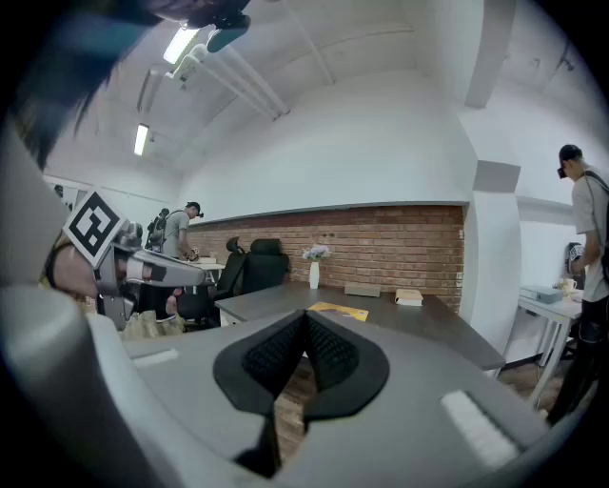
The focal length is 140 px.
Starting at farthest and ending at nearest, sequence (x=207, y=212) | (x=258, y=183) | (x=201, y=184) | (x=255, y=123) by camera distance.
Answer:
1. (x=201, y=184)
2. (x=207, y=212)
3. (x=255, y=123)
4. (x=258, y=183)

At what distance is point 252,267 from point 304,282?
580 mm

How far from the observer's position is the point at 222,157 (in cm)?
209.9

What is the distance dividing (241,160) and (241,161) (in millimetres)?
18

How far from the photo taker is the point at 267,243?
1.441 m

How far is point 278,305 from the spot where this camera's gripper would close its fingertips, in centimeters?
71.1

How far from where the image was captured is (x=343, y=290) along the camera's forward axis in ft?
3.551

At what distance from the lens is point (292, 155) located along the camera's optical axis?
134.5cm

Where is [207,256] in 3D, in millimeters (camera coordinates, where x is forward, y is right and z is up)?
(2183, -1719, -269)

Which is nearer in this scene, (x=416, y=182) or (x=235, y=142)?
(x=416, y=182)

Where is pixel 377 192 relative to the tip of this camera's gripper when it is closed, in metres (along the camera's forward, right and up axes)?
(0.852, 0.514, 0.411)

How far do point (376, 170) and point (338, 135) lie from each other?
0.512 metres

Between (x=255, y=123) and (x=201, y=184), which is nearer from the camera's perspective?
(x=255, y=123)

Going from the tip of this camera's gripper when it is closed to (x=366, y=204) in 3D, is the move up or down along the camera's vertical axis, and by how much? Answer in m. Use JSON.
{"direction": "up", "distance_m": 0.330}

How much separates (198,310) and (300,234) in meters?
1.264

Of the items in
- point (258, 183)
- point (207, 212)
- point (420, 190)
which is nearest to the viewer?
point (420, 190)

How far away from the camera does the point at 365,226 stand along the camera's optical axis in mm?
1117

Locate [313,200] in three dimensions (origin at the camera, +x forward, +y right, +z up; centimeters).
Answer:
(119.9, 5.0, 34.7)

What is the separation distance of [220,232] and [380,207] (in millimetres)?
2247

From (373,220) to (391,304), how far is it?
643 millimetres

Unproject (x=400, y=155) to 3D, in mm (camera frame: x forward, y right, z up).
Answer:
(884, 699, 646)

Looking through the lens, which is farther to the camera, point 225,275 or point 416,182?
point 225,275

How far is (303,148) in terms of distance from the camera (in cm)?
129.5

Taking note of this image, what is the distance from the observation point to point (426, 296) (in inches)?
31.49

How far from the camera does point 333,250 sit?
1.229 m

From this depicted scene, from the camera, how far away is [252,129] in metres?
1.774

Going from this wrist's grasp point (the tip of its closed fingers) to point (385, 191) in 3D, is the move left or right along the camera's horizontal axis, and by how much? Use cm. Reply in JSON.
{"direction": "right", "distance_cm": 56.9}
